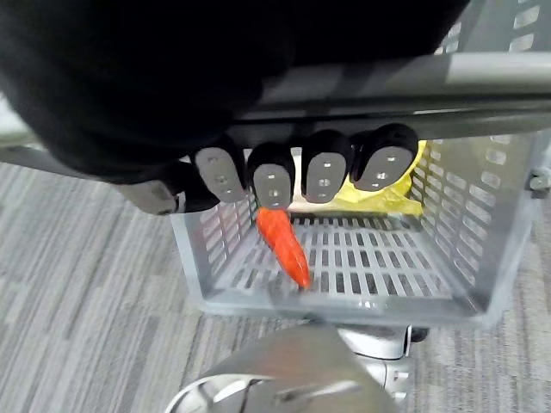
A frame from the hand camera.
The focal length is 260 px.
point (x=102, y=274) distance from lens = 68.6 centimetres.
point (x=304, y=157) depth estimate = 8.5 centimetres.
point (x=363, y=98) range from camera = 6.1 centimetres.
